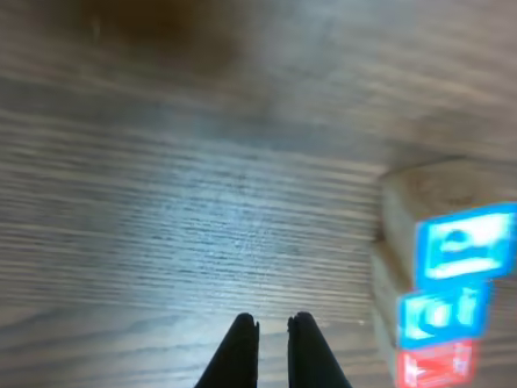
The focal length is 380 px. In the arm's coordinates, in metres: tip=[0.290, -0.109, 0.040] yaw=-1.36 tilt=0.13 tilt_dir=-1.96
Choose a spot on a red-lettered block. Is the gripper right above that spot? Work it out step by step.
Red-lettered block: at (433, 367)
Spot straight below the gripper: (252, 222)
Gap right in the image ≈ 0.068 m
Gap up in the image ≈ -0.053 m
Image right, in the arm's axes = (cos(yaw), sin(yaw)) = (cos(-1.36), sin(-1.36)) = (0.209, -0.978)
Image up, in the arm's axes = (-sin(yaw), cos(yaw)) = (0.978, 0.209)
Move = gap right × image right + gap up × image up = 0.068 × (0.209, -0.978) + (-0.053) × (0.978, 0.209) = (-0.038, -0.078) m
Goal = tip + move = (0.290, -0.109) + (-0.038, -0.078) = (0.252, -0.187) m
Distance to move = √((-0.038)² + (-0.078)²) = 0.087 m
Lined up (within 0.02 m)? 0.087 ≥ 0.02, so no
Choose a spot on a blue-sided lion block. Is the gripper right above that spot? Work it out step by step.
Blue-sided lion block: at (454, 203)
Spot straight below the gripper: (252, 222)
Gap right in the image ≈ 0.060 m
Gap up in the image ≈ 0.019 m
Image right, in the arm's axes = (cos(yaw), sin(yaw)) = (cos(-1.36), sin(-1.36)) = (0.209, -0.978)
Image up, in the arm's axes = (-sin(yaw), cos(yaw)) = (0.978, 0.209)
Move = gap right × image right + gap up × image up = 0.060 × (0.209, -0.978) + 0.019 × (0.978, 0.209) = (0.031, -0.055) m
Goal = tip + move = (0.290, -0.109) + (0.031, -0.055) = (0.321, -0.164) m
Distance to move = √(0.031² + (-0.055)²) = 0.063 m
Lined up (within 0.02 m)? 0.063 ≥ 0.02, so no
